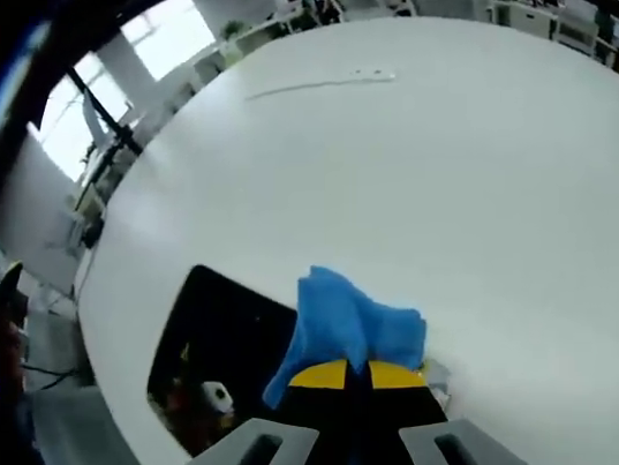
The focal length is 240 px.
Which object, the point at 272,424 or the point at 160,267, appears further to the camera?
the point at 160,267

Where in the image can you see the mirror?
(224, 351)

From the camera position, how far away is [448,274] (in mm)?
130

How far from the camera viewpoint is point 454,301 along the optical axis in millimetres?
120

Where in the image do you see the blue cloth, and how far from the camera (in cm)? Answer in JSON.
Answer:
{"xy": [350, 329], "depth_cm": 10.9}

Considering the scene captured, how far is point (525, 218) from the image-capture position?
0.403ft

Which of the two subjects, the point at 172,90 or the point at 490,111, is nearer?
the point at 490,111

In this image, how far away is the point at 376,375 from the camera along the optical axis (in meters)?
0.083

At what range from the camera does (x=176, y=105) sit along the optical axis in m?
3.996

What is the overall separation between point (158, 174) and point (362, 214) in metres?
0.431

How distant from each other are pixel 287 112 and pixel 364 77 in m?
0.125

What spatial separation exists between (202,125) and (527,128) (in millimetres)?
548

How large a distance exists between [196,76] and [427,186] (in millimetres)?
5159

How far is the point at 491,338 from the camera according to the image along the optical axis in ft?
0.325

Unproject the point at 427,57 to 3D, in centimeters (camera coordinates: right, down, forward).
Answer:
(18.1, -30.6, 29.8)

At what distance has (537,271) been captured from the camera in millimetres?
103

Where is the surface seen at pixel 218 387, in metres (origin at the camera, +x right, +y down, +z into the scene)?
(-0.071, 0.109, 0.143)

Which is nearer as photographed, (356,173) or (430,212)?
(430,212)

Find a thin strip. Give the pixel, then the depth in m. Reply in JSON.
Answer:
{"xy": [322, 83], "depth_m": 0.336}

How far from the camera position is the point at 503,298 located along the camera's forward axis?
107 mm
